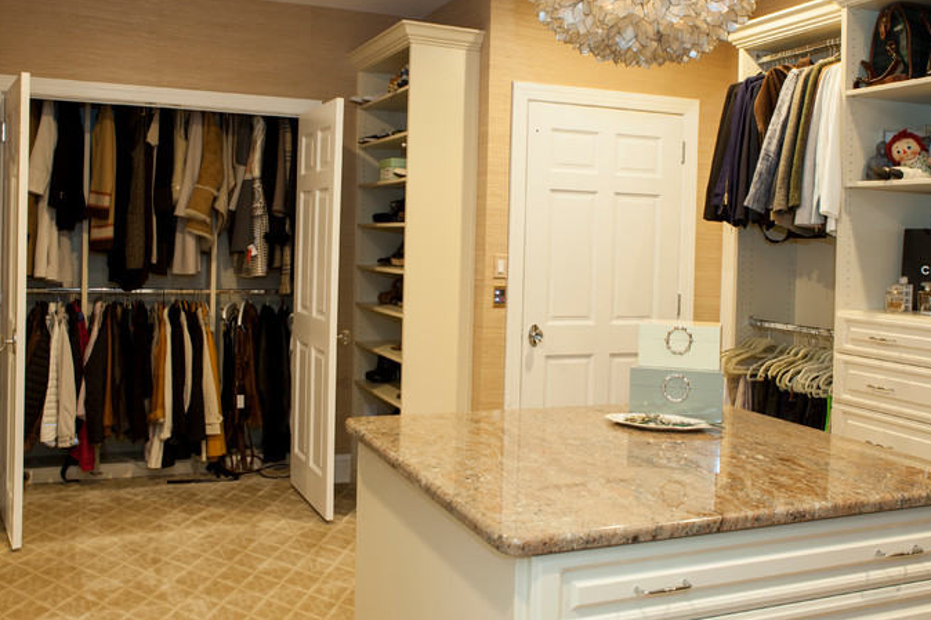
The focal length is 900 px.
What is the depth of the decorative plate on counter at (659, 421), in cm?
232.0
